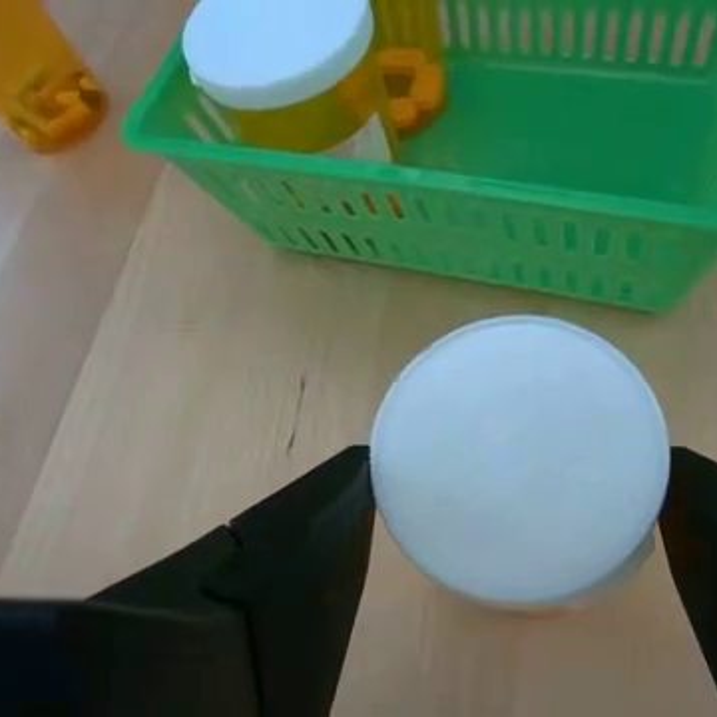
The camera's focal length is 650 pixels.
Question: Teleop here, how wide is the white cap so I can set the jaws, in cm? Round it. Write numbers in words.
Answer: four centimetres

